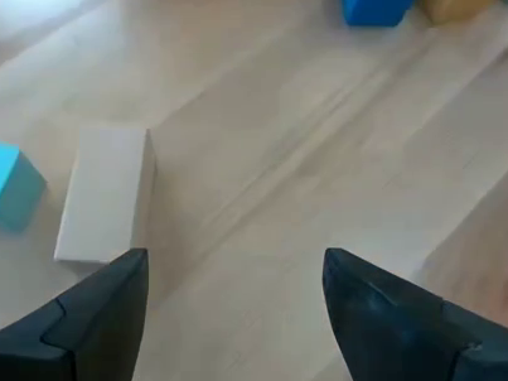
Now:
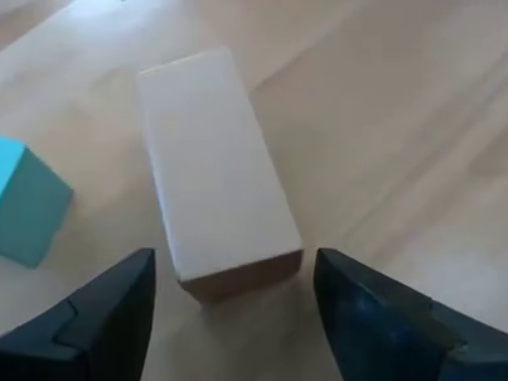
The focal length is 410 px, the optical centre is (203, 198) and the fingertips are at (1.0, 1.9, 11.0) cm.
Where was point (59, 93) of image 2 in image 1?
[33, 111]
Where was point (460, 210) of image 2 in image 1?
[288, 199]
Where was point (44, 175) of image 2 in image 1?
[30, 171]
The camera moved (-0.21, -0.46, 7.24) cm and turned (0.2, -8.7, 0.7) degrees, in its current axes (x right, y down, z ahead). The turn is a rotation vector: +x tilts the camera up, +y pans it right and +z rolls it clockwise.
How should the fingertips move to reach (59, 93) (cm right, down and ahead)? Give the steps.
In image 1: (33, 111)
Lens distortion: small
With the camera's turn undone = (33, 111) rotated by (-0.2, 8.7, -0.7) degrees = (101, 118)
Parallax in x = 101 - 59 = 42 px
Pixels from centre = 101 - 203 = -102 px
Depth = (focal length × move right - pixels from centre × move ahead) / parallax = (410 × (-0.21) - (-102) × 7.24) / 42 = (-86.1 - (-738.48)) / 42 = 652.38 / 42 = 15.5 cm
Right of the camera = (x - centre x) × depth / focal length = (59 - 203) × 15.5 / 410 = -5.4 cm
Down from the camera = (y - centre y) × depth / focal length = (93 - 198) × 15.5 / 410 = -4.0 cm
Offset = (right, down, depth) - fingertips = (-5.4, -4.0, 15.5) - (1.0, 1.9, 11.0) = (-6.4, -5.9, 4.5) cm
Between the fingers? no
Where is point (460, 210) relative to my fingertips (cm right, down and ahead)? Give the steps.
In image 1: (288, 199)
Lens distortion: small
With the camera's turn undone = (288, 199) rotated by (-0.2, 8.7, -0.7) degrees = (356, 199)
Parallax in x = 356 - 460 = -104 px
Pixels from centre = 356 - 203 = 153 px
Depth = (focal length × move right - pixels from centre × move ahead) / parallax = (410 × (-0.21) - 153 × 7.24) / (-104) = (-86.1 - 1107.72) / (-104) = -1193.82 / (-104) = 11.5 cm
Right of the camera = (x - centre x) × depth / focal length = (460 - 203) × 11.5 / 410 = 7.2 cm
Down from the camera = (y - centre y) × depth / focal length = (210 - 198) × 11.5 / 410 = 0.3 cm
Offset = (right, down, depth) - fingertips = (7.2, 0.3, 11.5) - (1.0, 1.9, 11.0) = (6.2, -1.6, 0.5) cm
Between the fingers? no
